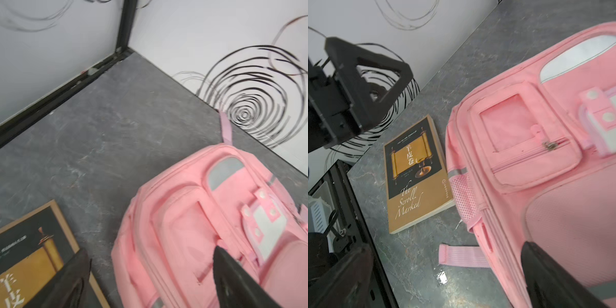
### What side-to-side motion aligns the claw with the book at x=415, y=173?
5.8 cm to the left, roughly.

### Does the TCP fall short of the book at x=415, y=173 after 10 cm along its heading? Return a boolean.
true

